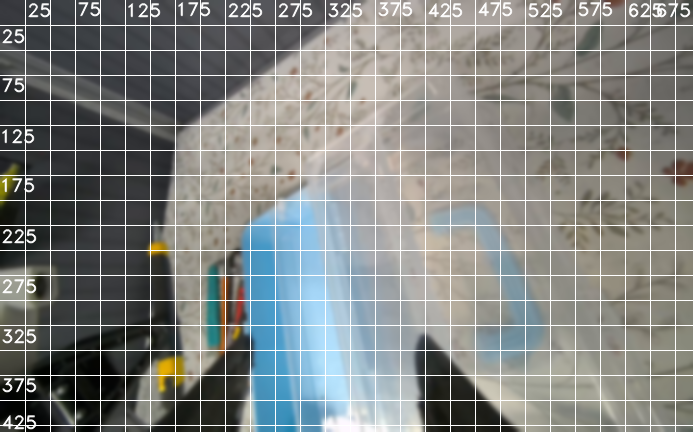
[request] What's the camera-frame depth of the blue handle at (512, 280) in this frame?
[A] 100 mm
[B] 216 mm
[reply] B
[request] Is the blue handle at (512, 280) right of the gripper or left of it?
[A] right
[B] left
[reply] A
